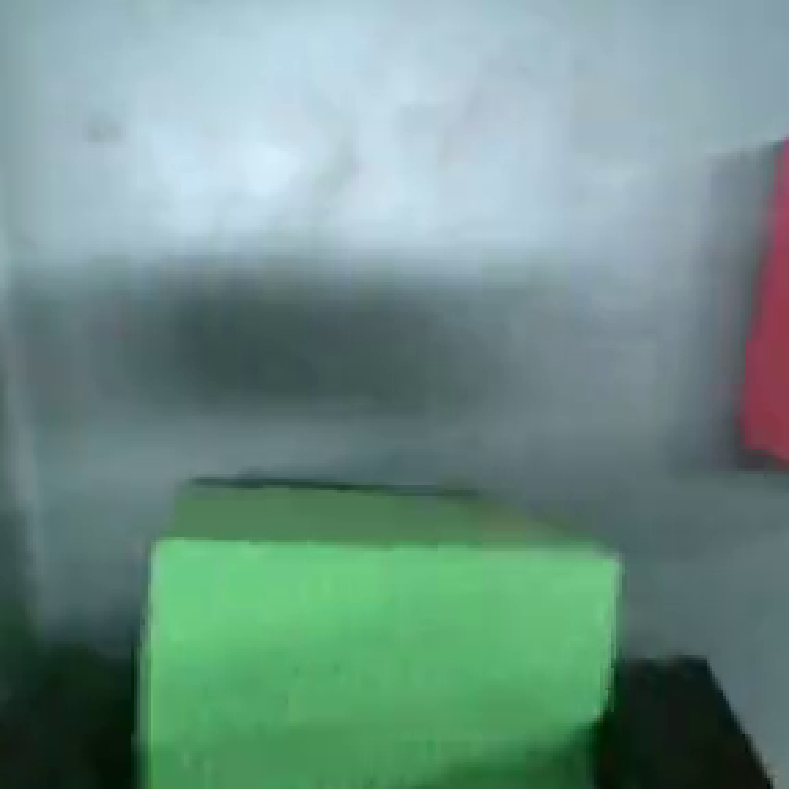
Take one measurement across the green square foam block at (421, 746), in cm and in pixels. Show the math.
Real size ≈ 5.2 cm
Edges: (141, 728), (587, 757)
Size in pixels = √((587 - 141)² + (757 - 728)²) = 447 px
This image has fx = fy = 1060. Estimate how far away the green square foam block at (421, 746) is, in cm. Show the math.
Depth = focal length × real size / size in pixels = 1060 × 5.2 / 447 = 12.3 cm
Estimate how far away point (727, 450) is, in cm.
20.8
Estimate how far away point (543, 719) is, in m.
0.12
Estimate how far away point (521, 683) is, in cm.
12.5
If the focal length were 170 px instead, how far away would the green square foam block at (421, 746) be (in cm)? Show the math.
Depth = focal length × real size / size in pixels = 170 × 5.2 / 447 = 2.0 cm
